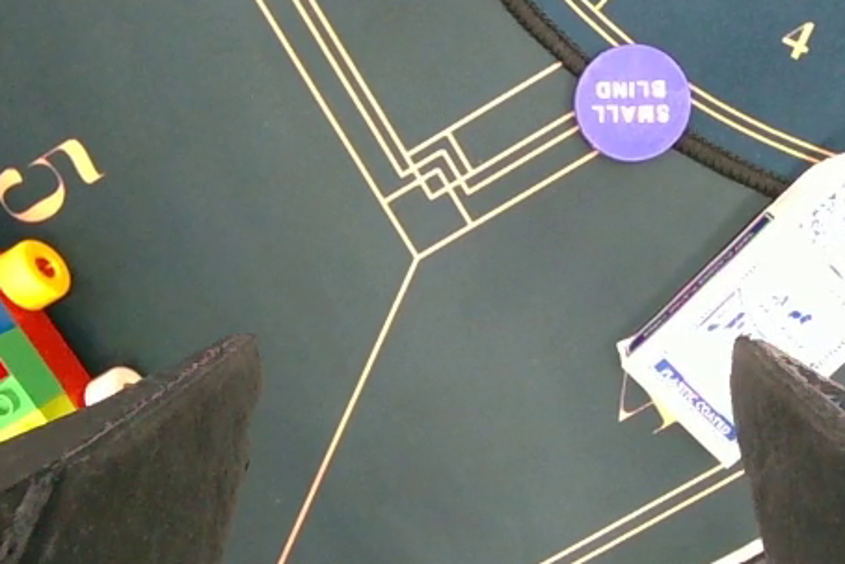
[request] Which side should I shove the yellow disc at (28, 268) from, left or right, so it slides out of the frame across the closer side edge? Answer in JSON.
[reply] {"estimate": "right"}
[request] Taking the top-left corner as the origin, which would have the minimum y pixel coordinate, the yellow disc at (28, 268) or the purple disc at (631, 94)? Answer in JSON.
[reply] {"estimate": "the purple disc"}
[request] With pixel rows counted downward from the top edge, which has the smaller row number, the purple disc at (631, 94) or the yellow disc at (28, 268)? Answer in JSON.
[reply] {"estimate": "the purple disc"}
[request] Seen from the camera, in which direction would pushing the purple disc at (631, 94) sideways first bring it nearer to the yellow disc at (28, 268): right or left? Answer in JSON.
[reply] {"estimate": "left"}
